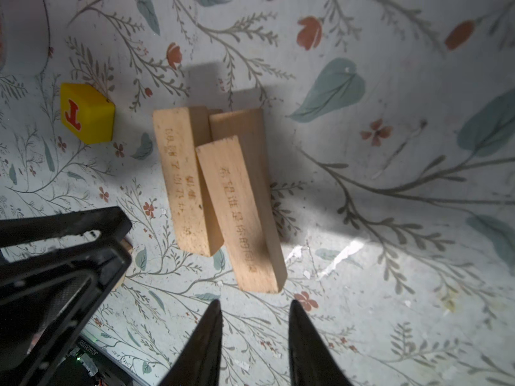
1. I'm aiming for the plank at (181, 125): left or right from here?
Left
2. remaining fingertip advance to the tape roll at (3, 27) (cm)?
Roughly 11.6 centimeters
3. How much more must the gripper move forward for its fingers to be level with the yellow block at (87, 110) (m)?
Roughly 0.091 meters
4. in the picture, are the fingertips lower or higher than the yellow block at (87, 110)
Lower
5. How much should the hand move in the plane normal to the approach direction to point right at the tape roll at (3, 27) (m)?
Left: 0.168 meters and up: 0.113 meters
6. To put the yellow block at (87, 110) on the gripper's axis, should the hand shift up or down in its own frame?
Up
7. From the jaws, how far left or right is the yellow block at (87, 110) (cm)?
Left: 11.0 centimeters
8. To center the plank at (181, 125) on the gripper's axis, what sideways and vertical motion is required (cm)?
Left: 3.3 centimeters and up: 6.6 centimeters
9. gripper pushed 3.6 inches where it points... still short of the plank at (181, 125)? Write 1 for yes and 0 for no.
0
